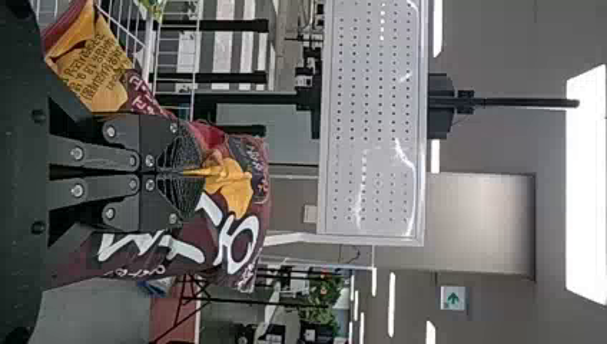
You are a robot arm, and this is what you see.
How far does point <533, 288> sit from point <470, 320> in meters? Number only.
0.99
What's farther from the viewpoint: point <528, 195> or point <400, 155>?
point <528, 195>
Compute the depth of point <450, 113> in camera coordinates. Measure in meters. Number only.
1.53
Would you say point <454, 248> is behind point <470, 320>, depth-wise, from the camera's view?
no
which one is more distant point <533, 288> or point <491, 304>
point <491, 304>
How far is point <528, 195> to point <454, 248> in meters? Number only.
0.64
